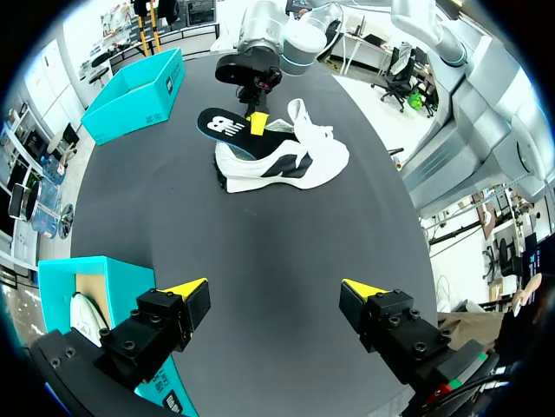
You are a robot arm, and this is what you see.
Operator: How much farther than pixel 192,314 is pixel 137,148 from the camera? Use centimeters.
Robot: 30.7cm.
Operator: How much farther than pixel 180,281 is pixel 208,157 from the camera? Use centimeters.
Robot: 10.3cm.
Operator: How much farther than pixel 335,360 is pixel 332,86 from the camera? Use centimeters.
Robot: 33.8cm.
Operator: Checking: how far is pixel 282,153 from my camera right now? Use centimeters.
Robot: 30.4cm.
